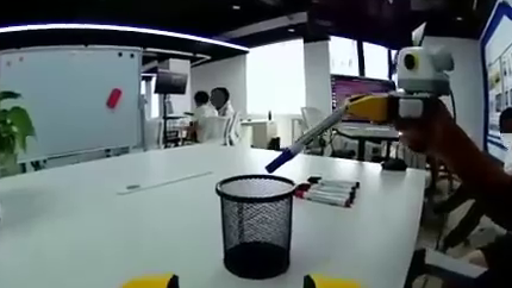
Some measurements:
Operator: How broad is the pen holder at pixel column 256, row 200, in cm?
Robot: Looks like 7.4 cm.
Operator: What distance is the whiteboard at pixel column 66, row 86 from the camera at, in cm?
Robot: I'd say 108.7 cm.
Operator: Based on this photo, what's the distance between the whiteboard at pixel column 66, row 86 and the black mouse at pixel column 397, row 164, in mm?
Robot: Just about 1559 mm.
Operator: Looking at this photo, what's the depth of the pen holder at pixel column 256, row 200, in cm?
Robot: Maybe 24.1 cm.
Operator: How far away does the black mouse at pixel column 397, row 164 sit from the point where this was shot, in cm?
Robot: Looks like 71.6 cm.
